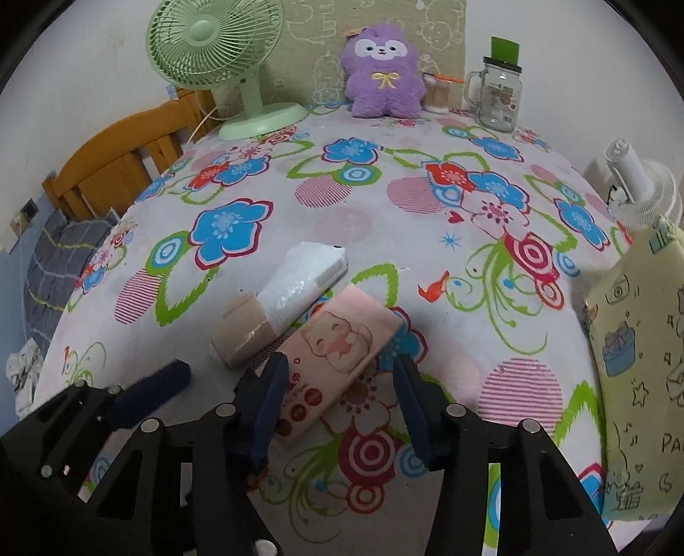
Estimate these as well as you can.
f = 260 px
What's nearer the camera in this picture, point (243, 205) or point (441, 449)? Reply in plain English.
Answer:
Point (441, 449) is nearer the lens.
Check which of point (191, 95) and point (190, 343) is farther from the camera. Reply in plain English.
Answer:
I'd go with point (191, 95).
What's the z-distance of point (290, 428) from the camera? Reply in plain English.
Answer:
11.1 centimeters.
